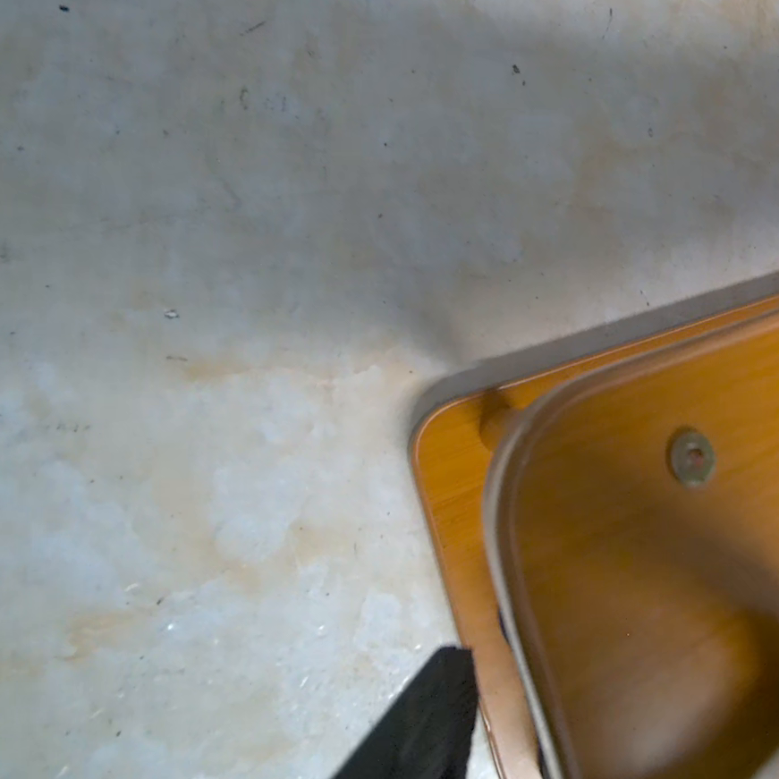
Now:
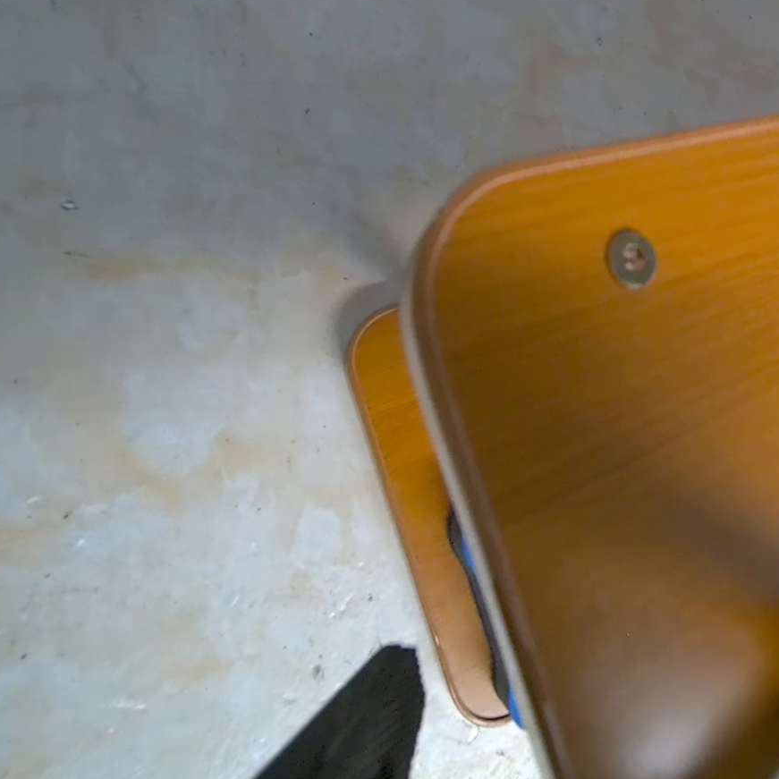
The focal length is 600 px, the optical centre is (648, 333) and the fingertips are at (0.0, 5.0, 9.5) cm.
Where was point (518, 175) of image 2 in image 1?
[591, 392]
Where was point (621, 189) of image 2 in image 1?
[682, 390]
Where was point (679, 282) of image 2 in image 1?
[734, 472]
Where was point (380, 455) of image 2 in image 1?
[438, 542]
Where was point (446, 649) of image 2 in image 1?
[496, 734]
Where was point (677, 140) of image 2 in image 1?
[734, 335]
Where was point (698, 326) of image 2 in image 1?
[751, 513]
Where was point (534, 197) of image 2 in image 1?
[604, 409]
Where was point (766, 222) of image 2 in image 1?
out of view
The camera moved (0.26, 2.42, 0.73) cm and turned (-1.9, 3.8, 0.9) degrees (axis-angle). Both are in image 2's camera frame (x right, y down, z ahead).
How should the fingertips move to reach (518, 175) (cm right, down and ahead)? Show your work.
In image 1: (591, 392)
Lens distortion: small
Without the rotation = (591, 392) rotated by (1.9, -3.8, -0.9) degrees = (552, 374)
Disparity in y = 374 − 175 = 199 px
Pixels from centre = 374 − 333 = 41 px
Depth = (focal length × move down − pixels from centre × move ahead) / disparity = (600 × 2.42 − 41 × 0.73) / 199 = (1452 − 29.93) / 199 = 1422.07 / 199 = 7.1 cm
Right of the camera = (x − centre x) × depth / focal length = (518 − 648) × 7.1 / 600 = -1.5 cm
Down from the camera = (y − centre y) × depth / focal length = (175 − 333) × 7.1 / 600 = -1.9 cm
From the fingertips = (right, down, depth) − fingertips = (-1.5, -1.9, 7.1) − (0.0, 5.0, 9.5) = (-1.5, -6.9, -2.4) cm
Between the fingers? no
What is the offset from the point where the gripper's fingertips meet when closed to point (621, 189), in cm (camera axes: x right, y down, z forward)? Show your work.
In image 1: (682, 390)
Lens distortion: small
Without the rotation = (682, 390) rotated by (1.9, -3.8, -0.9) degrees = (643, 370)
Disparity in y = 370 − 189 = 181 px
Pixels from centre = 370 − 333 = 37 px
Depth = (focal length × move down − pixels from centre × move ahead) / disparity = (600 × 2.42 − 37 × 0.73) / 181 = (1452 − 27.01) / 181 = 1424.99 / 181 = 7.9 cm
Right of the camera = (x − centre x) × depth / focal length = (621 − 648) × 7.9 / 600 = -0.4 cm
Down from the camera = (y − centre y) × depth / focal length = (189 − 333) × 7.9 / 600 = -1.9 cm
From the fingertips = (right, down, depth) − fingertips = (-0.4, -1.9, 7.9) − (0.0, 5.0, 9.5) = (-0.4, -6.9, -1.6) cm
Between the fingers? no
